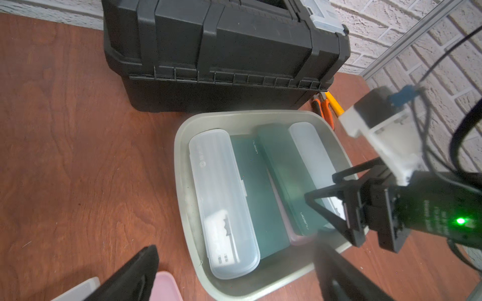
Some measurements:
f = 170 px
what's the side-to-side gap from the fingers to the black toolbox at (198, 55)
Give it in cm.
left: 5.3
Up-down offset from the TCP line to the black toolbox at (198, 55), per the wrist camera, in cm?
up: 9.7
Project the fingertip-to-black toolbox at (198, 55) vector onto the approach axis: how long is it, in cm? Just the number.
20.0
